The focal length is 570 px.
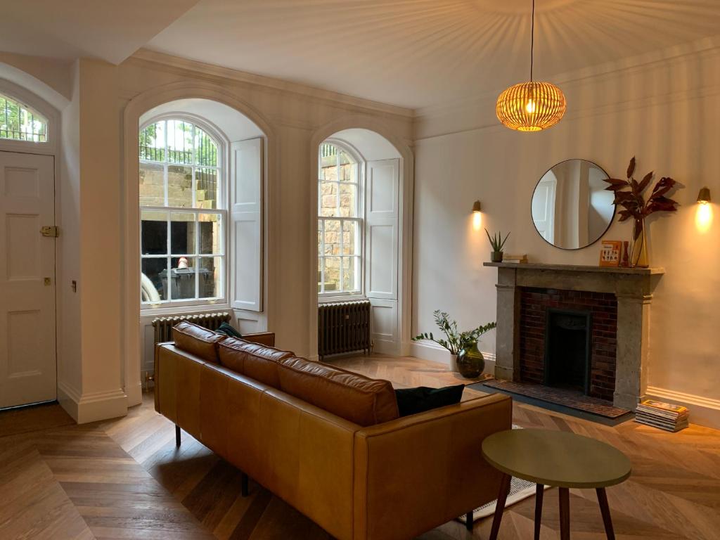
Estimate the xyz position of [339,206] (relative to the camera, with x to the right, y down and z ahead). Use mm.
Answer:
(-254, -778, 7020)

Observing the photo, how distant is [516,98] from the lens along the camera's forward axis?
3.61m

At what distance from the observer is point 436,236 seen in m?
6.53

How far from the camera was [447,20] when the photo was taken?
4016 mm

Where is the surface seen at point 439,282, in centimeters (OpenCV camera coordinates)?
(90, 14, 650)

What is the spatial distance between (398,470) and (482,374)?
3.88 metres

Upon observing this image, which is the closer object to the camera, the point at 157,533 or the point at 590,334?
the point at 157,533

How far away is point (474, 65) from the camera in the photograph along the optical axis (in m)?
4.98

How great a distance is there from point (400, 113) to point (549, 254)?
240 cm

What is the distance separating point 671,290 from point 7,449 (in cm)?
502

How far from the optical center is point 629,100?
485 cm

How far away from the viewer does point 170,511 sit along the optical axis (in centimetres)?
299

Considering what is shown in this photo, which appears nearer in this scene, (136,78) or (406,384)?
(136,78)

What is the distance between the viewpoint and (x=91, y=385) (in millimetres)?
4367

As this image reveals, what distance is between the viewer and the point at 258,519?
9.55 feet

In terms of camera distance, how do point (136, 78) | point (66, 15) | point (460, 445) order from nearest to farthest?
point (460, 445) → point (66, 15) → point (136, 78)

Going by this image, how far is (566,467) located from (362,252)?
5037 millimetres

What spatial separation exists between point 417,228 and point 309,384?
170 inches

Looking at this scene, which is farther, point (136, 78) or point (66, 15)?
point (136, 78)

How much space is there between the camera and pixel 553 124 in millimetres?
3680

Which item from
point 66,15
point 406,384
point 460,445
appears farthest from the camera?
point 406,384

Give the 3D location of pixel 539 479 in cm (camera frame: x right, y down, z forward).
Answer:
(69, 81, 221)

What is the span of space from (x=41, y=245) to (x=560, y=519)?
14.0ft
